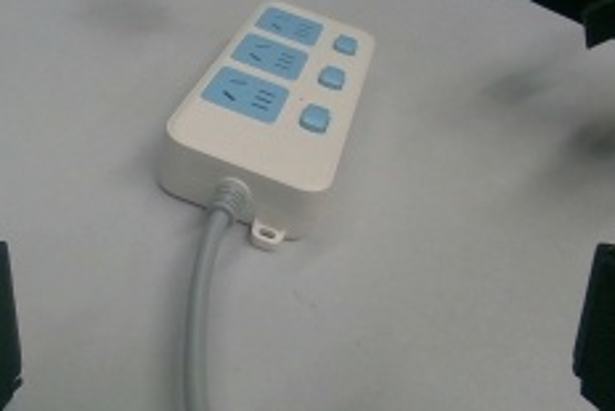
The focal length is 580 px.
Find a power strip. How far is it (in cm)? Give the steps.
Location: (258, 128)
Edges: (190, 94), (339, 148)
Apparent size = sqrt((339 - 190)**2 + (148 - 94)**2) = 158 px
Physical size ~ 6.8 cm
Distance = focal length * physical size / apparent size = 580 * 6.8 / 158 = 25.0 cm
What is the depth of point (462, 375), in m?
0.21
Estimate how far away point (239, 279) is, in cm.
21.7
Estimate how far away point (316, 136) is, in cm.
24.4
